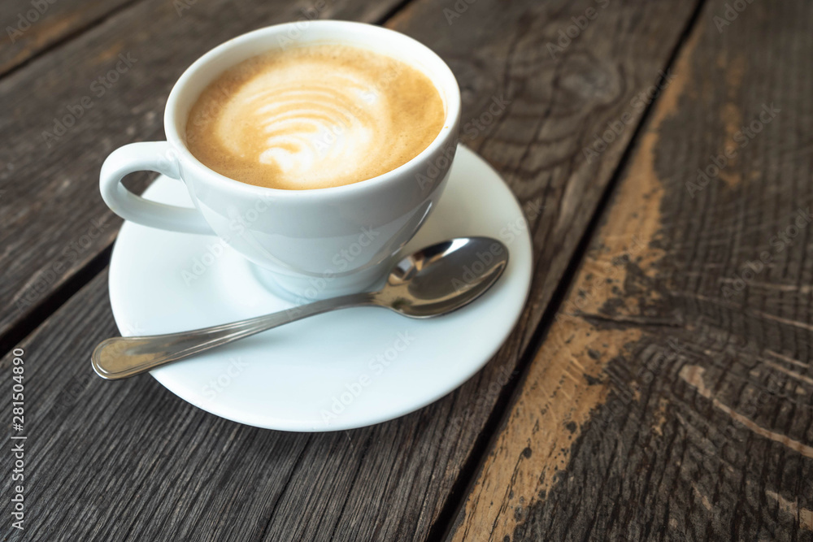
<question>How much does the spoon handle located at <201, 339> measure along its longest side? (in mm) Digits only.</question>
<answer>93</answer>
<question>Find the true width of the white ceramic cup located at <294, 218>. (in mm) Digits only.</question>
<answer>89</answer>
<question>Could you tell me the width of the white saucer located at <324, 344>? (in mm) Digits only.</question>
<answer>137</answer>
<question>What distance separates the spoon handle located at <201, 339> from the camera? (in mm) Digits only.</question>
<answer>226</answer>
